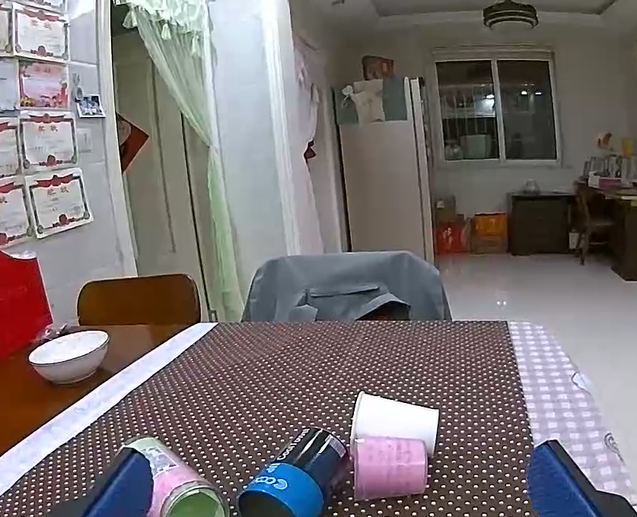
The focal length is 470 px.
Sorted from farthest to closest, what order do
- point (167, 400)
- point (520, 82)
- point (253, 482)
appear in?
point (520, 82) > point (167, 400) > point (253, 482)

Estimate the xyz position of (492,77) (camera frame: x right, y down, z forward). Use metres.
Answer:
(1.837, -2.010, 4.582)

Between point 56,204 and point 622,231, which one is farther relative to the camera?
point 622,231

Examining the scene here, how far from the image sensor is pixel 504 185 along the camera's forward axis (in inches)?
187.76

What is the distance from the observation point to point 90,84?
1550 mm

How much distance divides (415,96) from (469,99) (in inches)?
52.91

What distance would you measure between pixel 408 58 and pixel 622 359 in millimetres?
3831

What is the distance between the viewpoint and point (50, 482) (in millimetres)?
451

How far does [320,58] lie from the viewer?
3.527 metres

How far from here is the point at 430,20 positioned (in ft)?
14.282

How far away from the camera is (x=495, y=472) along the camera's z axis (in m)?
0.411

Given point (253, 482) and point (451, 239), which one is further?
point (451, 239)

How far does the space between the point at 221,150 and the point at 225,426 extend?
2193 millimetres

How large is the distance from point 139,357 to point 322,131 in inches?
115.15

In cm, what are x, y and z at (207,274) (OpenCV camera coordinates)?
(-64.2, 8.1, 267.4)

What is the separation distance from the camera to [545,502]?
0.300ft

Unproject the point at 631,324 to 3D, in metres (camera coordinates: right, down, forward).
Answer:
(1.930, 0.352, 2.426)

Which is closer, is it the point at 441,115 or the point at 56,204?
the point at 56,204

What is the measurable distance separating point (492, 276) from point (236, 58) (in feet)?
8.727

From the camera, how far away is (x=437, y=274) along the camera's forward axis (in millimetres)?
1101

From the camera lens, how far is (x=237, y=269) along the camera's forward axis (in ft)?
8.753

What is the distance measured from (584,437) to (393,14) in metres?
4.805

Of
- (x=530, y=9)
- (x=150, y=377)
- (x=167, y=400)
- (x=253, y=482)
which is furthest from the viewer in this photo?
(x=530, y=9)
